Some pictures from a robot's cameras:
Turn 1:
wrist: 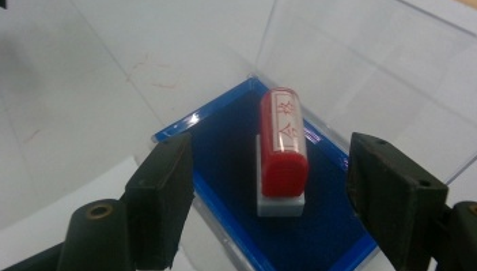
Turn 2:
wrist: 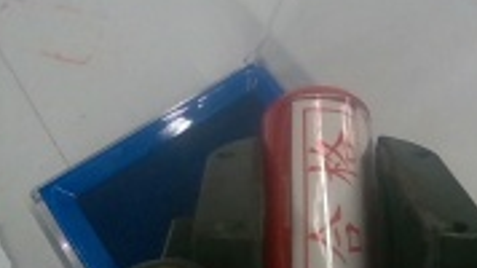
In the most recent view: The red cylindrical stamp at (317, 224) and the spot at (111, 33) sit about 0.16 metres from each other.
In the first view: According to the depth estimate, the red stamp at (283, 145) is 0.12 metres from the camera.
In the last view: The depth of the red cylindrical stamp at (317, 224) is 0.09 metres.
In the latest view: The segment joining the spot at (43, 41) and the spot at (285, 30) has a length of 0.09 metres.
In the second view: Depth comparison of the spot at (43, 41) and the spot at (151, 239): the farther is the spot at (43, 41).
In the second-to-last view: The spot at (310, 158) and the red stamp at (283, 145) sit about 0.06 metres from each other.
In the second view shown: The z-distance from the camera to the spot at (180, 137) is 0.19 metres.
